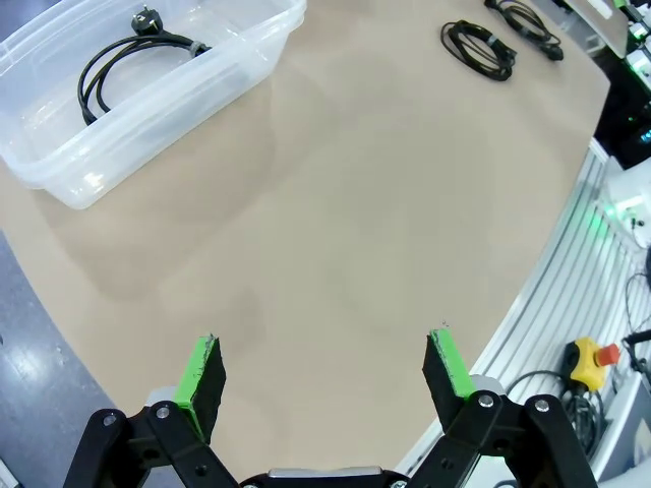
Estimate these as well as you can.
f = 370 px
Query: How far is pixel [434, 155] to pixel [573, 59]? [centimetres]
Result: Approximately 62.9 cm.
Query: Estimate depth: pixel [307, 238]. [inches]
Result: Approximately 14.3 in.
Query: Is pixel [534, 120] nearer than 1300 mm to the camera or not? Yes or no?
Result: Yes.
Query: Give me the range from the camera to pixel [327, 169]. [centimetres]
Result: Approximately 39.3 cm.
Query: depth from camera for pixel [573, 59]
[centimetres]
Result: Approximately 66.8 cm.
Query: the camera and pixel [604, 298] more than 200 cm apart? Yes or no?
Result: No.
